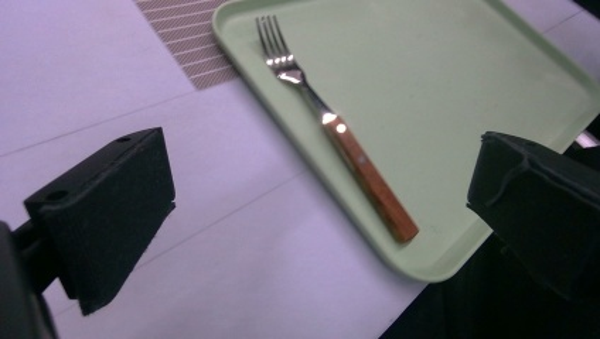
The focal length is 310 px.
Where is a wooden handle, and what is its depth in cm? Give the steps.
Position in the image: (401, 225)
Endpoints: (329, 113), (409, 239)
Apparent span = √((409 − 329)² + (239 − 113)²) = 149 px
True span ≈ 10.6 cm
Depth = focal length × true span / apparent span = 310 × 10.6 / 149 = 22.1 cm
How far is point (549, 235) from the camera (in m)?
0.065
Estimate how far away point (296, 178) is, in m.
0.209
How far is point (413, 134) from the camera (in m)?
0.254
